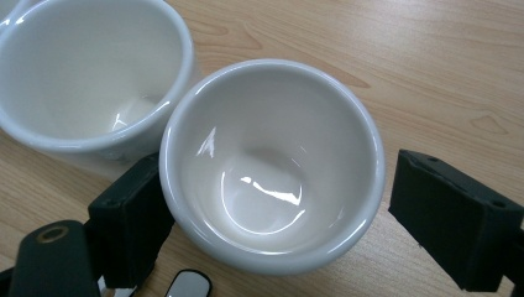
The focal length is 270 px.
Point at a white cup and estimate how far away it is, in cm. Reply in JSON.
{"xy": [277, 139], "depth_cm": 10.6}
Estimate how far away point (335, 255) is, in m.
0.067
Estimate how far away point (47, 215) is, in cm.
13.2
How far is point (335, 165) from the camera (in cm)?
9.3
